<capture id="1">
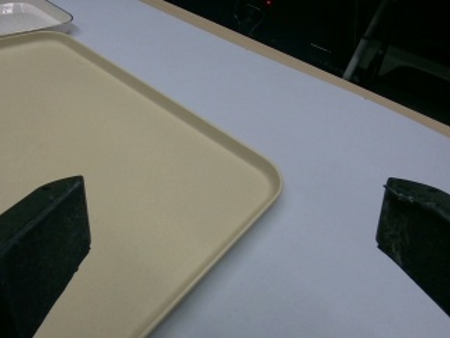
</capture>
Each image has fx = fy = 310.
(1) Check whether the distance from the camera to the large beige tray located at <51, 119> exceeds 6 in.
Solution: Yes.
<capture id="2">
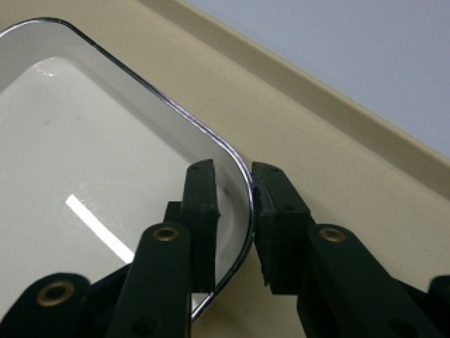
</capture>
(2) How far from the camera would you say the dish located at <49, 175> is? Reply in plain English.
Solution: I'd say 4.6 in.
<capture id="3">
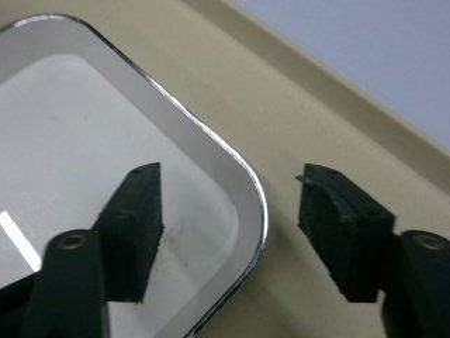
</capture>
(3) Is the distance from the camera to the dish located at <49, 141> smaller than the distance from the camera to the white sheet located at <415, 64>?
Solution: Yes.
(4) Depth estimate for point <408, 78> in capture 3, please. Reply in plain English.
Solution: Depth: 5.9 in.
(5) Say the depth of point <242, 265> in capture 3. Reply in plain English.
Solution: 4.4 in from the camera.
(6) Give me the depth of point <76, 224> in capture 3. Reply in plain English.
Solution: The depth is 4.6 in.
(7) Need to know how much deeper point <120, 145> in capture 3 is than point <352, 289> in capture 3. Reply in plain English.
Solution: Estimated 2.3 in.
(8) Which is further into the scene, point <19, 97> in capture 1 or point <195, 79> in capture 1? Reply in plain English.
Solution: Point <195, 79> in capture 1 is the more distant one.
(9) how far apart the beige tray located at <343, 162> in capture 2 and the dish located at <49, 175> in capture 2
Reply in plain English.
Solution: About 4.8 in.
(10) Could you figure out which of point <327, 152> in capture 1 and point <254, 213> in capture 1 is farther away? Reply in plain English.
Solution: point <327, 152> in capture 1
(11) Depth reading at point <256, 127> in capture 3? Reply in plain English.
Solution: Depth: 5.3 in.
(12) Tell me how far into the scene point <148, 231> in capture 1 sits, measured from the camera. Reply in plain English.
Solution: It's roughly 8.6 in from the lens.
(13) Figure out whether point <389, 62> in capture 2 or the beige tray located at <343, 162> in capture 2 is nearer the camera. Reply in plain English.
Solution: The beige tray located at <343, 162> in capture 2 sits closer.
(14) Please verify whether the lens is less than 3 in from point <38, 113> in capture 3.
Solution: No.
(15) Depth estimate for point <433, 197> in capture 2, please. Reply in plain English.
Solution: Somewhere near 5.0 in.
